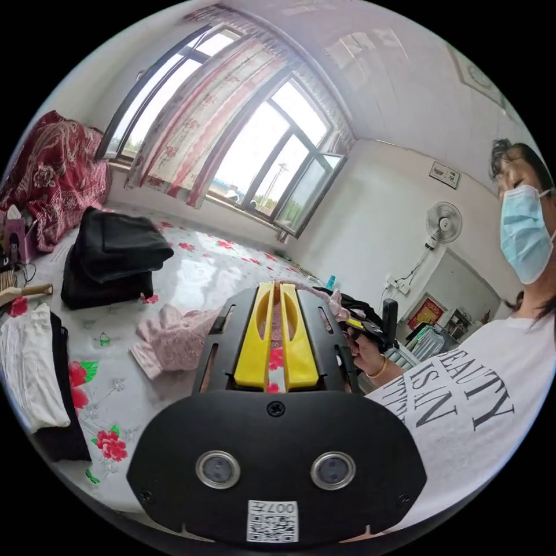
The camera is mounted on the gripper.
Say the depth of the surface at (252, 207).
2.52 m

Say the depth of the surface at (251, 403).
0.05 m

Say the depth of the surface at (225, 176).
2.01 m

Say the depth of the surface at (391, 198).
2.04 m

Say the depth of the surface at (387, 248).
2.14 m

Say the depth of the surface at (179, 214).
1.70 m

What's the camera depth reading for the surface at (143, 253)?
0.52 m

